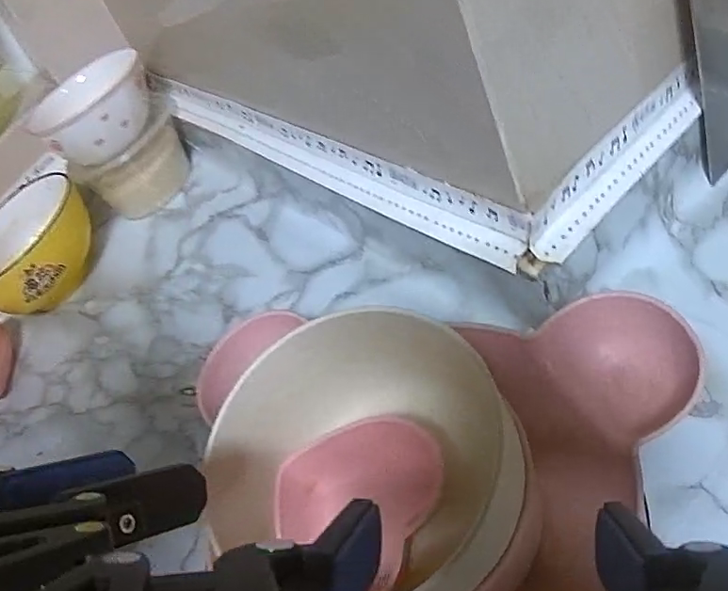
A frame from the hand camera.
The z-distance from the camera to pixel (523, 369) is 29.0 cm.
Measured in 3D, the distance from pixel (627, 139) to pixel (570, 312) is 11.8 cm.
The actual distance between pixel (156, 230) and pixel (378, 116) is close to 29.3 cm.
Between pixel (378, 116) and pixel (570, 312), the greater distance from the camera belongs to pixel (378, 116).
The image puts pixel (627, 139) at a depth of 34.7 cm.
